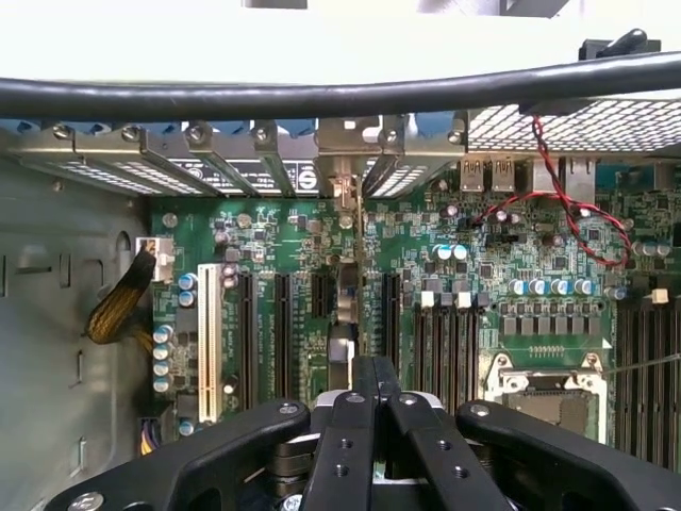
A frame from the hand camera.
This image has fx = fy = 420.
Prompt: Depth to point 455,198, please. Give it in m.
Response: about 0.244 meters

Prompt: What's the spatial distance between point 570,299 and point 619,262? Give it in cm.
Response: about 3.7 centimeters

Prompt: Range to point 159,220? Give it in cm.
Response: about 23.7 centimeters

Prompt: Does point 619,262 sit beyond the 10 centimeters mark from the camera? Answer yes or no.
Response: yes

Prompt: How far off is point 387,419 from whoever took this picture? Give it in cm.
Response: about 11.5 centimeters

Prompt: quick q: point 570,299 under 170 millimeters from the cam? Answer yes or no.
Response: no

